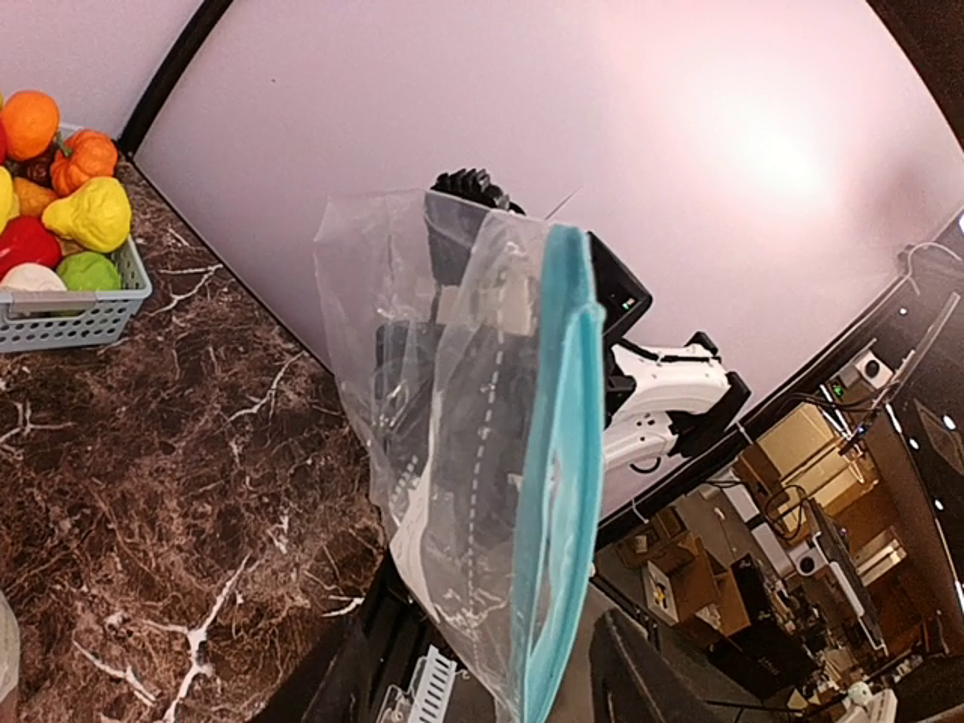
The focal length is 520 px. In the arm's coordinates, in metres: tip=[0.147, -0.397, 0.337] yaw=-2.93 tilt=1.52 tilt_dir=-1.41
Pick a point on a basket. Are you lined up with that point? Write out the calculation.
Basket: at (38, 320)
Going straight down, the gripper lands: below the picture
Error right in the picture ≈ -0.244 m
Error up in the picture ≈ 0.246 m
Picture right, in the arm's axes = (cos(yaw), sin(yaw)) = (cos(-2.93), sin(-2.93)) = (-0.978, -0.210)
Picture up, in the arm's axes = (-sin(yaw), cos(yaw)) = (0.210, -0.978)
Move = error right * picture right + error up * picture up = -0.244 * (-0.978, -0.210) + 0.246 * (0.210, -0.978) = (0.290, -0.189) m
Target = tip + move = (0.147, -0.397) + (0.290, -0.189) = (0.437, -0.586) m
Distance to move = sqrt(0.290^2 + (-0.189)^2) = 0.346 m
Lined up (within 0.02 m)? 0.346 >= 0.02, so no
